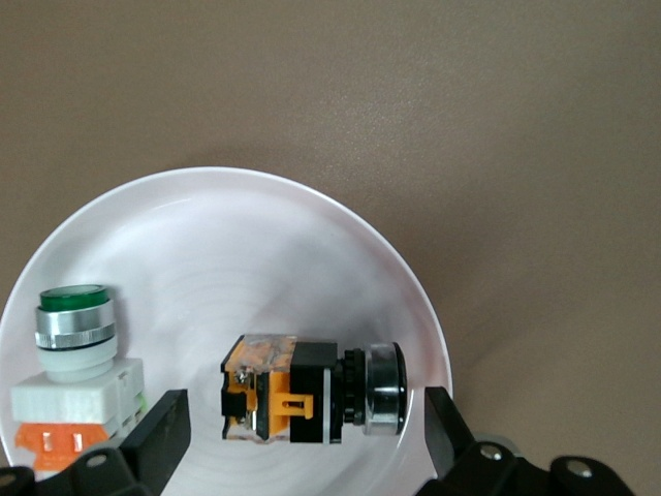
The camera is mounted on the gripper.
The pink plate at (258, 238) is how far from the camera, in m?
0.169 meters
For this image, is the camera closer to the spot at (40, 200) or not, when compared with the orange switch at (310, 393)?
no
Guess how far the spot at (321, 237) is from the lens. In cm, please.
16.6 centimeters
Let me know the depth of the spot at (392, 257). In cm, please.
16.1 centimeters
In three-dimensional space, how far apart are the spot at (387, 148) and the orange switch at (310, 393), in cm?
10.2 centimeters
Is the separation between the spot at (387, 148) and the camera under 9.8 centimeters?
no
